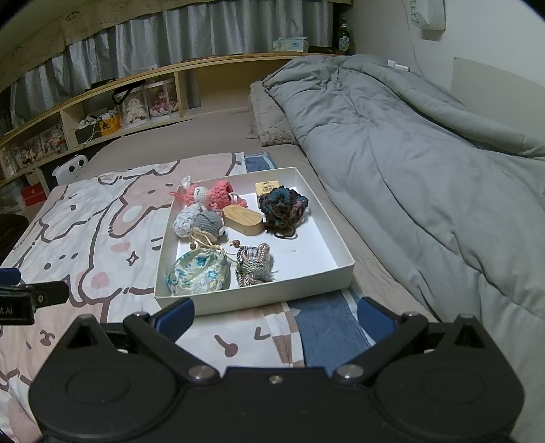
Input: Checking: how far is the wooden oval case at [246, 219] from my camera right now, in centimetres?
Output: From the viewpoint of this photo, the wooden oval case at [246, 219] is 43.8 centimetres away.
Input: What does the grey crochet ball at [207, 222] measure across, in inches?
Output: The width of the grey crochet ball at [207, 222] is 2.1 inches.
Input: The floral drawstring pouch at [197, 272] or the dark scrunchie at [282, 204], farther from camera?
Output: Of the pair the floral drawstring pouch at [197, 272] and the dark scrunchie at [282, 204], the one farther out is the dark scrunchie.
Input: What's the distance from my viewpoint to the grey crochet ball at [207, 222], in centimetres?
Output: The grey crochet ball at [207, 222] has a depth from the camera of 40.2 centimetres.
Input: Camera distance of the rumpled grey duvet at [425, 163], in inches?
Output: From the lens, the rumpled grey duvet at [425, 163] is about 14.6 inches away.
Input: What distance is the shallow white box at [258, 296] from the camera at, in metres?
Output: From the viewpoint of this photo, the shallow white box at [258, 296] is 0.311 metres away.
